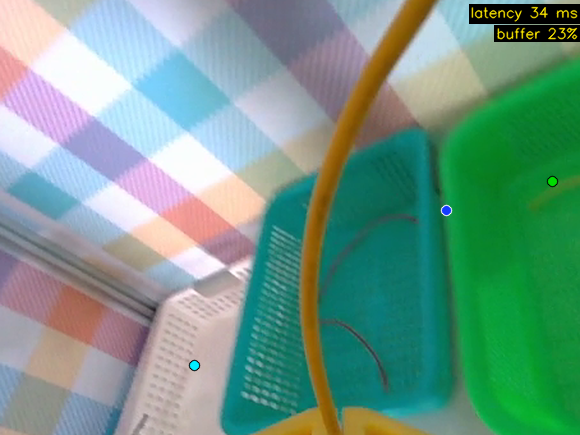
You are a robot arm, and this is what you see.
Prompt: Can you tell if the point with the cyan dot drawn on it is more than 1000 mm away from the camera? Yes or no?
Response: no

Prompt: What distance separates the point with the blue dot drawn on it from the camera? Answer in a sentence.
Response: The scene depth at the point with the blue dot drawn on it is 497 mm.

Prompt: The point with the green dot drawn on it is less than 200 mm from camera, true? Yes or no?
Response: no

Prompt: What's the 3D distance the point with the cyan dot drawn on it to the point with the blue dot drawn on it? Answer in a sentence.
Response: The real-world distance between the point with the cyan dot drawn on it and the point with the blue dot drawn on it is approximately 489 mm.

